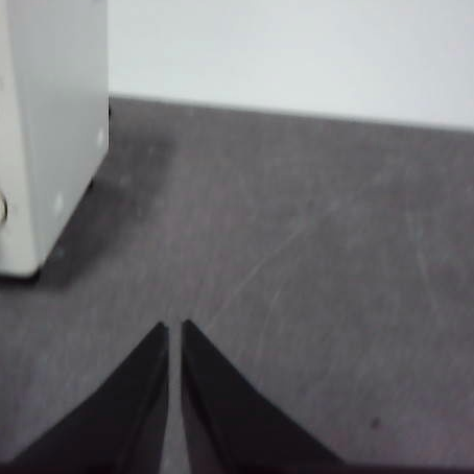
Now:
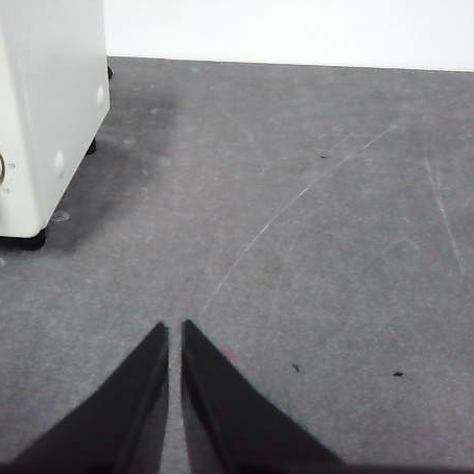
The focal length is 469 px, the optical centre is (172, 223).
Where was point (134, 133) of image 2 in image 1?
[130, 172]
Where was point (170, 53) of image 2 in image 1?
[168, 96]
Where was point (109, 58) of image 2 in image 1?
[110, 100]
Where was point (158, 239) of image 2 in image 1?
[149, 279]
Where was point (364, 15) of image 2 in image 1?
[353, 70]
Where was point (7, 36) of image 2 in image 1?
[19, 90]
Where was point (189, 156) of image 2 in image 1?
[182, 197]
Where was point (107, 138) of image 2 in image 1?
[103, 177]
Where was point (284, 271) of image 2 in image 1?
[269, 317]
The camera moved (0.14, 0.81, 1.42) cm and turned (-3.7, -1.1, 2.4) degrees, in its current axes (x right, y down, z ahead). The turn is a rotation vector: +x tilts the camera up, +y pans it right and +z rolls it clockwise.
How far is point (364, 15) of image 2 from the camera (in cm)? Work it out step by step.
Match in image 1: (353, 70)
Lens distortion: small
With the camera's turn undone = (353, 70) rotated by (3.7, 1.1, -2.4) degrees = (361, 26)
Disparity in y = 26 - 15 = 11 px
Pixels from centre = 26 - 223 = -197 px
Depth = (focal length × move down - pixels from centre × move ahead) / disparity = (469 × 0.81 - (-197) × 1.42) / 11 = (379.89 - (-279.74)) / 11 = 659.63 / 11 = 60.0 cm
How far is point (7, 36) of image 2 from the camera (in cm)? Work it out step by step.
Match in image 1: (19, 90)
Lens distortion: small
With the camera's turn undone = (19, 90) rotated by (3.7, 1.1, -2.4) degrees = (20, 64)
Disparity in y = 64 - 36 = 28 px
Pixels from centre = 64 - 223 = -159 px
Depth = (focal length × move down - pixels from centre × move ahead) / disparity = (469 × 0.81 - (-159) × 1.42) / 28 = (379.89 - (-225.78)) / 28 = 605.67 / 28 = 21.6 cm
